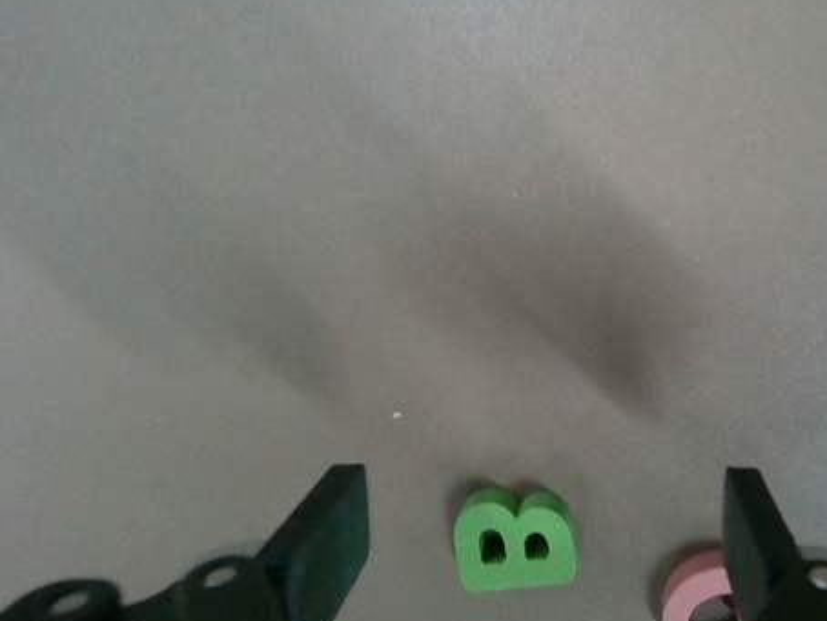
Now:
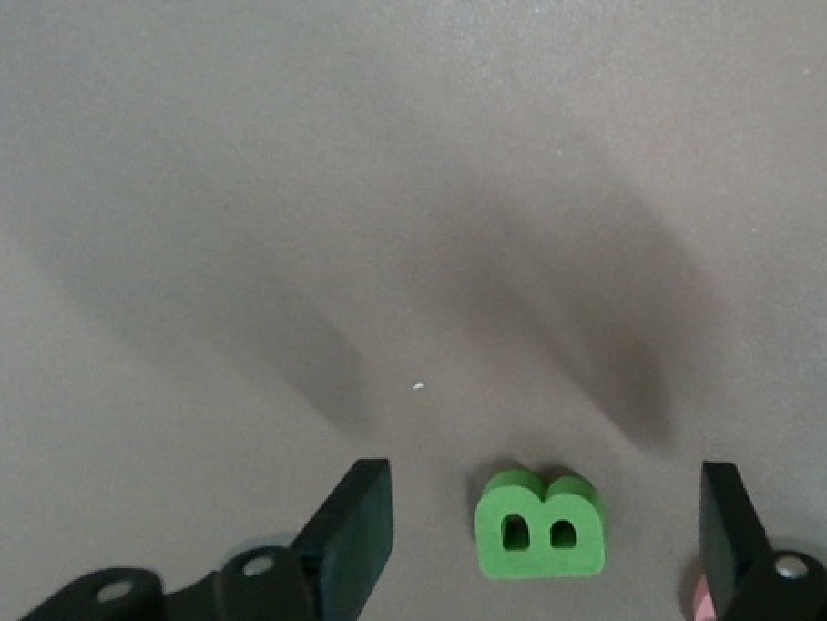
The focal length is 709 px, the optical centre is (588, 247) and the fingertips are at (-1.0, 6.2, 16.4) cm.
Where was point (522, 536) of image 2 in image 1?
[498, 550]
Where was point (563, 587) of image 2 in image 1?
[539, 595]
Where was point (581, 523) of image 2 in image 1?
[553, 535]
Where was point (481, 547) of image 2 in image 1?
[461, 561]
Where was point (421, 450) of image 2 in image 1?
[400, 460]
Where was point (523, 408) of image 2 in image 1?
[499, 423]
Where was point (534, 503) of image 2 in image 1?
[508, 519]
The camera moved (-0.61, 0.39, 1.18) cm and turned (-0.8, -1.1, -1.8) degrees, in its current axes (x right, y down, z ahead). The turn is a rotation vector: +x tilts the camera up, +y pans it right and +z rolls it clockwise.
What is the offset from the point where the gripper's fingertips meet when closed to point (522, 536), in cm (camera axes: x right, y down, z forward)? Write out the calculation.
In image 1: (498, 550)
Lens distortion: small
With the camera's turn undone = (498, 550) rotated by (0.8, 1.1, 1.8) degrees = (503, 535)
Parallax in x = 503 - 522 = -19 px
Pixels from centre = 503 - 588 = -85 px
Depth = (focal length × move right - pixels from centre × move ahead) / parallax = (709 × (-0.61) - (-85) × 1.18) / (-19) = (-432.49 - (-100.3)) / (-19) = -332.19 / (-19) = 17.5 cm
Right of the camera = (x - centre x) × depth / focal length = (522 - 588) × 17.5 / 709 = -1.6 cm
Down from the camera = (y - centre y) × depth / focal length = (536 - 247) × 17.5 / 709 = 7.1 cm
From the fingertips = (right, down, depth) - fingertips = (-1.6, 7.1, 17.5) - (-1.0, 6.2, 16.4) = (-0.6, 0.9, 1.1) cm
Is that point where the fingertips would close? maybe
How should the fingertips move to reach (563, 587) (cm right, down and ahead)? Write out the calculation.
In image 1: (539, 595)
Lens distortion: small
With the camera's turn undone = (539, 595) rotated by (0.8, 1.1, 1.8) degrees = (542, 581)
Parallax in x = 542 - 563 = -21 px
Pixels from centre = 542 - 588 = -46 px
Depth = (focal length × move right - pixels from centre × move ahead) / parallax = (709 × (-0.61) - (-46) × 1.18) / (-21) = (-432.49 - (-54.28)) / (-21) = -378.21 / (-21) = 18.0 cm
Right of the camera = (x - centre x) × depth / focal length = (563 - 588) × 18.0 / 709 = -0.6 cm
Down from the camera = (y - centre y) × depth / focal length = (587 - 247) × 18.0 / 709 = 8.6 cm
From the fingertips = (right, down, depth) - fingertips = (-0.6, 8.6, 18.0) - (-1.0, 6.2, 16.4) = (0.4, 2.4, 1.6) cm
Is that point where the fingertips would close? no
